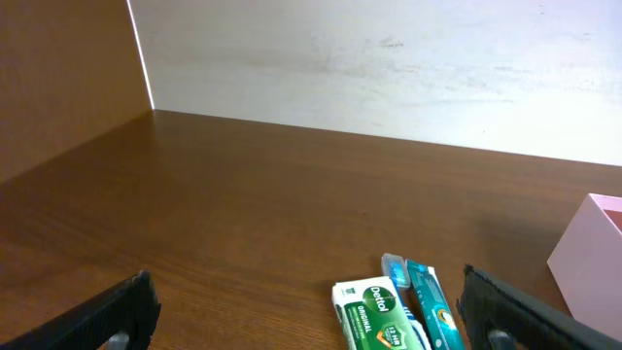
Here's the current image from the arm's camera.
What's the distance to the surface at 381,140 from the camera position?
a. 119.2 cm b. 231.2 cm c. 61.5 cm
c.
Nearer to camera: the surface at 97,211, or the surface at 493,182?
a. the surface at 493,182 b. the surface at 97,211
b.
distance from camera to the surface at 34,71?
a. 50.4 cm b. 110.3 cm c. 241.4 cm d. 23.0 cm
a.
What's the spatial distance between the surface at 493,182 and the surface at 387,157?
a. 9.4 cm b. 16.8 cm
b.
